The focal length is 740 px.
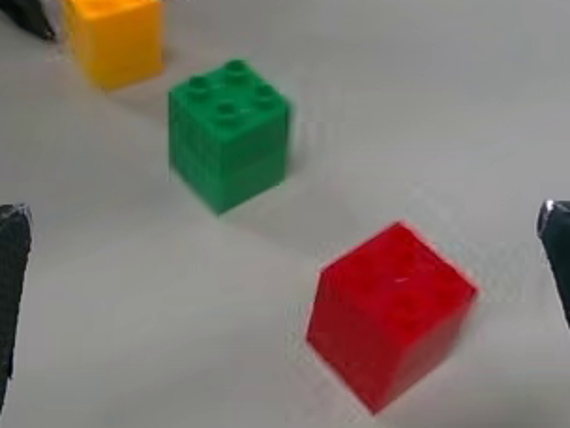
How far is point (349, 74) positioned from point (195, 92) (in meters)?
0.092

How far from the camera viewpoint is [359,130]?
0.288 metres

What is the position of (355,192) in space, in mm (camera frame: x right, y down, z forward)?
(25, -8, 268)

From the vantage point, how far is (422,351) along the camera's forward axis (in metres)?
0.201

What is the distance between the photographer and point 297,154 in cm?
27.7

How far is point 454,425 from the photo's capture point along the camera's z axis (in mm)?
214

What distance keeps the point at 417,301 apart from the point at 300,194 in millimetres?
80

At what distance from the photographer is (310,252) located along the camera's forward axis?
249mm

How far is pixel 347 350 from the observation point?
20.9 centimetres

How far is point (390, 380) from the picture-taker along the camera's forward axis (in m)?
0.200

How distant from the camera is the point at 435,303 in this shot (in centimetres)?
19.6

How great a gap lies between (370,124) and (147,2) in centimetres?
9.7

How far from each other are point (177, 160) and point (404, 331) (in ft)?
0.351

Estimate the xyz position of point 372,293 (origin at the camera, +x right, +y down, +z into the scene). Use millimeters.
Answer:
(22, 20, 197)

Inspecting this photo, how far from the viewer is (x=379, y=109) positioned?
29.7 centimetres

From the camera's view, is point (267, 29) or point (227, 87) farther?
point (267, 29)

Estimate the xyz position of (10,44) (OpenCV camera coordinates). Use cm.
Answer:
(-11.5, -7.1, 30.1)

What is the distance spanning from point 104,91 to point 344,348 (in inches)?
5.71

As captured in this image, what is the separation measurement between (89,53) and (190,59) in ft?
0.152

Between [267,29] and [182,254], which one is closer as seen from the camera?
[182,254]
